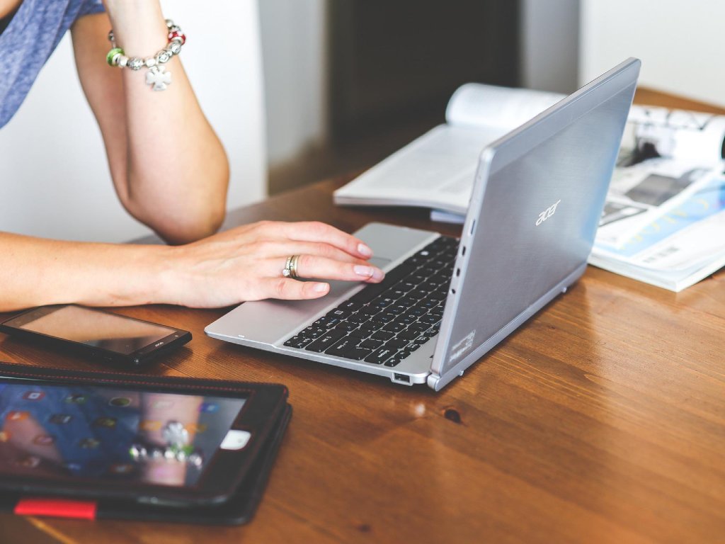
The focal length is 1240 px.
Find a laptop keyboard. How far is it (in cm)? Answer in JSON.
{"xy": [387, 312], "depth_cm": 96.5}
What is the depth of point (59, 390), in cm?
86.4
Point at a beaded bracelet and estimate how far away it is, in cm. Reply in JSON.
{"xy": [151, 61], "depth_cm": 114.2}
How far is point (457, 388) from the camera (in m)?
0.89
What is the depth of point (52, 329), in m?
0.96
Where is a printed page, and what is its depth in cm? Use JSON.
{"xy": [425, 171], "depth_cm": 124.3}
